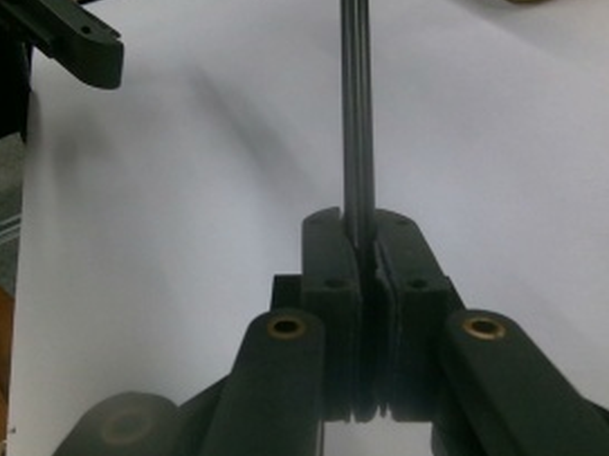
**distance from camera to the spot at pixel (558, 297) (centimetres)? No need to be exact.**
17cm

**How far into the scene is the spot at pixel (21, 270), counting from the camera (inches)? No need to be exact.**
9in

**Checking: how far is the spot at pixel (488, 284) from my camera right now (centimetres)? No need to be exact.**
18cm

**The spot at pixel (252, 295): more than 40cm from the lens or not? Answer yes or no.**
no

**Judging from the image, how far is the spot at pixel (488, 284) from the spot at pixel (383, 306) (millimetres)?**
113mm

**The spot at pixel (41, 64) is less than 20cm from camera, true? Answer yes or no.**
no

